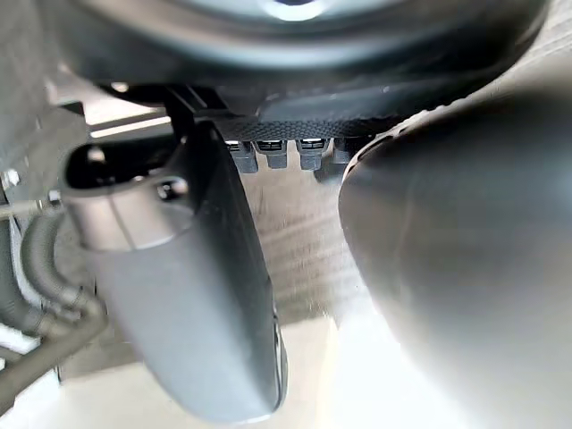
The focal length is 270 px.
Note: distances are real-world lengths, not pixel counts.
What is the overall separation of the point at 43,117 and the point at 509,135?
111.8 centimetres

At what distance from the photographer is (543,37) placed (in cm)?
48.9

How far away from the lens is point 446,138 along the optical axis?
82 mm

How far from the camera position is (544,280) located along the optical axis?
6.1 cm

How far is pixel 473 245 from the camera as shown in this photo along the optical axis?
7.1 centimetres

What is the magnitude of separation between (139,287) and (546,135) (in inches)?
3.75

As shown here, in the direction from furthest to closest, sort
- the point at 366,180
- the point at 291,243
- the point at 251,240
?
the point at 291,243
the point at 366,180
the point at 251,240

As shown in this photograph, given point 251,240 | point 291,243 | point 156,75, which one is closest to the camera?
point 156,75

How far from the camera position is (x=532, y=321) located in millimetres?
63

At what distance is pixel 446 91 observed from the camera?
6.0 centimetres

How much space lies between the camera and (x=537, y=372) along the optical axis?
2.50 inches

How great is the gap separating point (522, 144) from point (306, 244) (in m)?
0.625

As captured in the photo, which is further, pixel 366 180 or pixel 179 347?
pixel 366 180

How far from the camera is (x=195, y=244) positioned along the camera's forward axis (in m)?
0.051

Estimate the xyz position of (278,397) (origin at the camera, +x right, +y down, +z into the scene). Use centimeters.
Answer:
(-0.4, 5.5, 8.4)

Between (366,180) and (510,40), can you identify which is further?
(366,180)

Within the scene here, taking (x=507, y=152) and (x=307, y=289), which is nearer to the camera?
(x=507, y=152)

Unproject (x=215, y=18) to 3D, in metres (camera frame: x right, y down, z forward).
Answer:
(-0.012, -0.031, 0.042)

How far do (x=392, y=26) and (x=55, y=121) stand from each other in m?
1.065

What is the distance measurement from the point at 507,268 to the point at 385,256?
0.118 feet

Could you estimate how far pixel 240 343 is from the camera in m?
0.065

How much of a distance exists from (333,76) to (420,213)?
2.04 inches

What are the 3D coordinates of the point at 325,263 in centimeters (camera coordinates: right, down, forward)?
(8.9, 11.1, 68.4)
